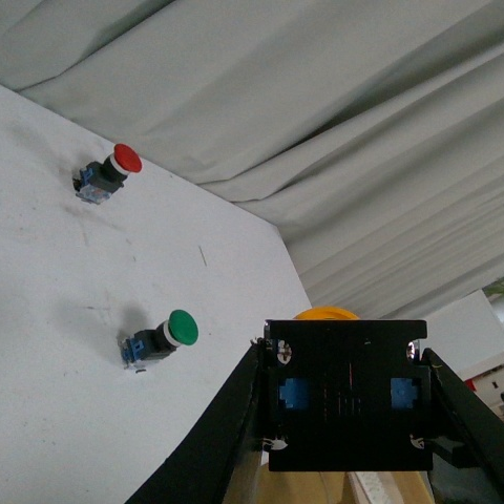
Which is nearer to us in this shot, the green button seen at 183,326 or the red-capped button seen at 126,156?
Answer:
the green button
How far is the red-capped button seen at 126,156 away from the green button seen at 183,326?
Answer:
about 20.9 cm
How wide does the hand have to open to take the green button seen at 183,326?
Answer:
about 3.7 cm
